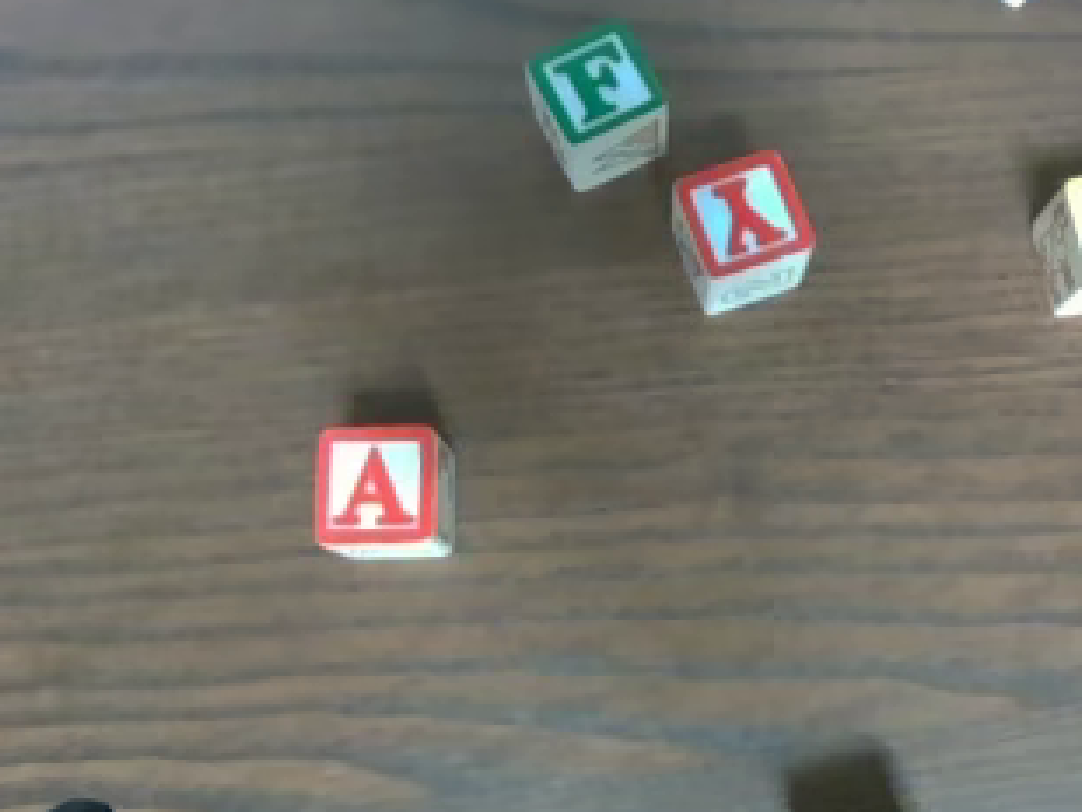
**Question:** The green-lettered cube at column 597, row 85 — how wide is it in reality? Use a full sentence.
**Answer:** The width across the green-lettered cube at column 597, row 85 works out to 3.5 centimeters.

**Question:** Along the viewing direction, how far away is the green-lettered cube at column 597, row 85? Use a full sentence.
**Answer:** From the viewpoint of this photo, the green-lettered cube at column 597, row 85 is 31.1 centimeters away.

